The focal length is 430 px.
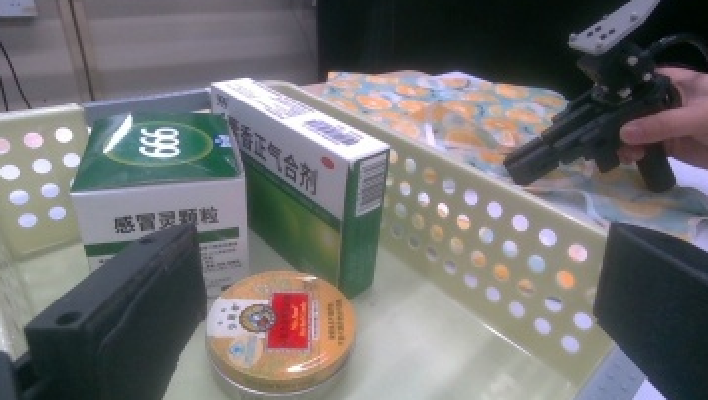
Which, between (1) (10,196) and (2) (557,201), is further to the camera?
(2) (557,201)

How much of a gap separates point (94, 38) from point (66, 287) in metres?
1.380

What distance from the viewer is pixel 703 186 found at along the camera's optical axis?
0.451 m

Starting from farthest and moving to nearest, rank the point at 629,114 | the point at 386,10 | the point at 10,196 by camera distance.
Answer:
the point at 386,10 > the point at 629,114 > the point at 10,196

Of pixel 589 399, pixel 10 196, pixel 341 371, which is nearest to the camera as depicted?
pixel 589 399

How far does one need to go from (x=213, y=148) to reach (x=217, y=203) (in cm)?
3.9

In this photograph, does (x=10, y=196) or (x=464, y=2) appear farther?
(x=464, y=2)

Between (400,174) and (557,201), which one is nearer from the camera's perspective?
(400,174)

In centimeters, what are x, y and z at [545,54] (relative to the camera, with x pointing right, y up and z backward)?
(39.8, 30.1, -89.9)

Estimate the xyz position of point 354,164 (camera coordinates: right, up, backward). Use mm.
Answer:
(1, 17, -205)

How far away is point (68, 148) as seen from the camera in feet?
0.847

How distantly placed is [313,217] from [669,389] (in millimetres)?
185

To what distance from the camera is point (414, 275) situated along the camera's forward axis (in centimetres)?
27.5

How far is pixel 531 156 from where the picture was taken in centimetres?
38.3

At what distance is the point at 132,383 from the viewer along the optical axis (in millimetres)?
67

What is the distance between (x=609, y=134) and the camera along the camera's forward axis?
0.348 meters

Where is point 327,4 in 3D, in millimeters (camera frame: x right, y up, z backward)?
(-103, 747, -1675)

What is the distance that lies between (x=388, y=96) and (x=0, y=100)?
1.256 meters

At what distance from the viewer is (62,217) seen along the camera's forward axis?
0.268m

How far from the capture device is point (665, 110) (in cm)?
33.2

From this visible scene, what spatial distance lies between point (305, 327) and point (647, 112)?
313mm

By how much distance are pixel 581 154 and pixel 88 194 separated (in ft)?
1.160

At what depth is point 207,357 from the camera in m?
0.210
